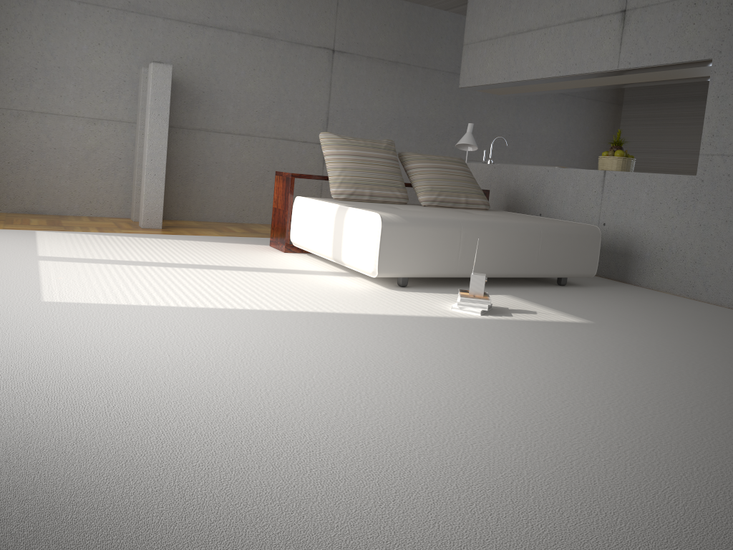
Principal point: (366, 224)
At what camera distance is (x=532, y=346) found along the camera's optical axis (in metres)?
3.19

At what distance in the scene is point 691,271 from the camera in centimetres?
522

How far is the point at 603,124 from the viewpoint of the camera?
35.1 feet

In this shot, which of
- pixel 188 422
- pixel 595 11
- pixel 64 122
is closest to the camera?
pixel 188 422

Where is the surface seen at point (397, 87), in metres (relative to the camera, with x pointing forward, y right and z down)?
(8.75, 0.43, -1.89)

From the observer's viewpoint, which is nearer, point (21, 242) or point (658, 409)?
point (658, 409)

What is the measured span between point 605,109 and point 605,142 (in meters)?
0.57

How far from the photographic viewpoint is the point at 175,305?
3356mm

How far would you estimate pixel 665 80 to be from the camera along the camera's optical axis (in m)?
6.27

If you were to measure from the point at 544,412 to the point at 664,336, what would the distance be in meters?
1.82

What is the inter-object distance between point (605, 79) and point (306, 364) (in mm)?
5243

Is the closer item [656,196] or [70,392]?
[70,392]

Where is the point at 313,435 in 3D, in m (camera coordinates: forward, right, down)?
(1.91, -0.16, 0.64)

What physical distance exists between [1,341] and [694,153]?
9752mm

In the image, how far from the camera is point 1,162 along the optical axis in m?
6.63

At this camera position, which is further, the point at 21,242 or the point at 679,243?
the point at 679,243

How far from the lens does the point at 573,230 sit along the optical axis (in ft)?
16.8

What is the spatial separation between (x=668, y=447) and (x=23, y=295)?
119 inches

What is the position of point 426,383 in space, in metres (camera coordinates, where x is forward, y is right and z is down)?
(2.48, 0.23, 0.62)

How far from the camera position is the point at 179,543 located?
1.32 meters

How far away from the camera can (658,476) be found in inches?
72.7

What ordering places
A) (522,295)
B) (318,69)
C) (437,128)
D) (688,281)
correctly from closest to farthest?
1. (522,295)
2. (688,281)
3. (318,69)
4. (437,128)

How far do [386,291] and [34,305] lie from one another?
2147 millimetres
